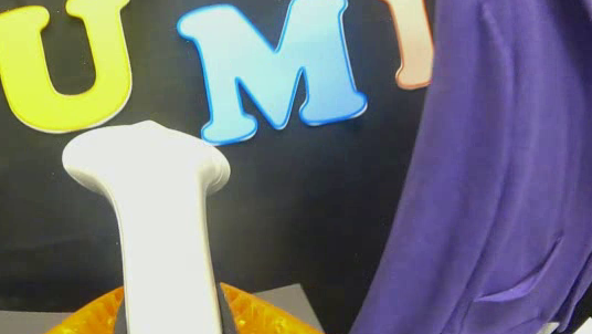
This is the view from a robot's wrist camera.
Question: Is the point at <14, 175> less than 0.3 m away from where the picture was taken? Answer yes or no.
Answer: No

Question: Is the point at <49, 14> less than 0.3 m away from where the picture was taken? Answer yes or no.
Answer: No

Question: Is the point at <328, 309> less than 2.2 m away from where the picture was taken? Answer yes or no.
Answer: Yes

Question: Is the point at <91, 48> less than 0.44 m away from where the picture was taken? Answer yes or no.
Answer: No

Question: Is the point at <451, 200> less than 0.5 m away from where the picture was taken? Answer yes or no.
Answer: Yes

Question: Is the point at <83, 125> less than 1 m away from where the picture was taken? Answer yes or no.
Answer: Yes

